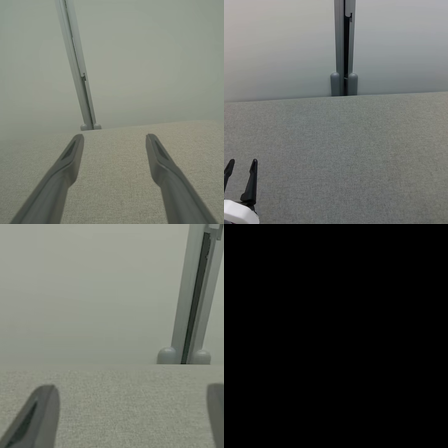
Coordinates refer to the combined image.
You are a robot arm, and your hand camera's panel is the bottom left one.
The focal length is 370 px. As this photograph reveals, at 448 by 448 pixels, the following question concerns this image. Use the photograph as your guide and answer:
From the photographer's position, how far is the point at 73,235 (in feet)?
2.27

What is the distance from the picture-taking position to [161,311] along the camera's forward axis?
2.508 ft

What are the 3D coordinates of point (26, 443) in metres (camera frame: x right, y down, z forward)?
(-0.019, 0.024, 0.084)

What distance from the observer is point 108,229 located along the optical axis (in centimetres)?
69.1

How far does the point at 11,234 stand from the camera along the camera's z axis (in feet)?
2.24

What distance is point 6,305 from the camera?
0.73 metres

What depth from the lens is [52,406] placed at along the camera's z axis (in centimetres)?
10.0

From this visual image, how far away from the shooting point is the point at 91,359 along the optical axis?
0.80 meters

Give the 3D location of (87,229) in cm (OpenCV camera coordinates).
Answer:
(-4.0, -19.0, 68.8)

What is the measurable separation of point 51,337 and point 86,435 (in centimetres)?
47.5

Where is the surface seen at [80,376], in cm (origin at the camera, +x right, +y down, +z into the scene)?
(-3.5, 4.6, 42.6)

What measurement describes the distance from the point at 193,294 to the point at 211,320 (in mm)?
65

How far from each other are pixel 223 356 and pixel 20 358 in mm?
432

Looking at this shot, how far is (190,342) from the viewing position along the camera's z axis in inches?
32.01

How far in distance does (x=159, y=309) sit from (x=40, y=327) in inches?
9.45

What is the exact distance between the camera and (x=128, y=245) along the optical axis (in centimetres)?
70.6
